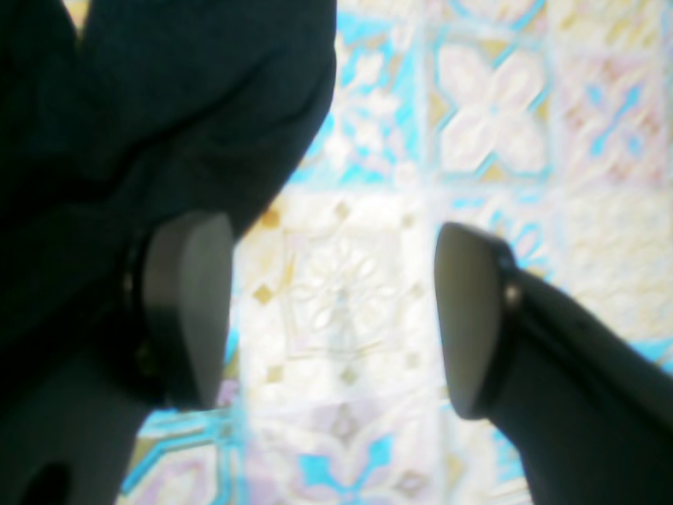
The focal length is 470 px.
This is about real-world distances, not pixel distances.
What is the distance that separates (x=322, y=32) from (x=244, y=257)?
0.329 ft

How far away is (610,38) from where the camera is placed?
263 millimetres

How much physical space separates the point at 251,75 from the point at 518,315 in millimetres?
151

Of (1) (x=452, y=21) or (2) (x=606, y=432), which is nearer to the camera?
(2) (x=606, y=432)

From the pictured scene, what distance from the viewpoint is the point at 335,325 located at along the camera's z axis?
0.636 feet

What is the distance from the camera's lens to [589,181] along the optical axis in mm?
250

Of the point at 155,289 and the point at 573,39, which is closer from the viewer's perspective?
the point at 155,289

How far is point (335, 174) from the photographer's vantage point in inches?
7.84

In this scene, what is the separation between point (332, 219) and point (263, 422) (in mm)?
86

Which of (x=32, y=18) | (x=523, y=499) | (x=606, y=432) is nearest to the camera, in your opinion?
(x=606, y=432)

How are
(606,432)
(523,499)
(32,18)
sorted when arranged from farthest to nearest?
(523,499) → (32,18) → (606,432)

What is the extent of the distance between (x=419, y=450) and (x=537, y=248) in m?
0.11

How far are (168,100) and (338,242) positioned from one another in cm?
8.6

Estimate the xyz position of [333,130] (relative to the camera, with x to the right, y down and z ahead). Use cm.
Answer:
(-0.2, -5.1, 20.0)

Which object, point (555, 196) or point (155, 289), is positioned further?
point (555, 196)

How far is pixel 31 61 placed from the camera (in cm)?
16.4

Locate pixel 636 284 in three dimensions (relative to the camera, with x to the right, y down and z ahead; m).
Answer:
(0.163, 0.018, 0.258)

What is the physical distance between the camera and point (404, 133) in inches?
8.37

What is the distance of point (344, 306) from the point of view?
0.642 ft

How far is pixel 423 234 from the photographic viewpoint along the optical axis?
21.2 centimetres

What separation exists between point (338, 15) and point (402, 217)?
3.59 inches

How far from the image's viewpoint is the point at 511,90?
236 millimetres

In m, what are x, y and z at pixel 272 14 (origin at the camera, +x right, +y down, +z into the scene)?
(-0.026, -0.097, 0.194)
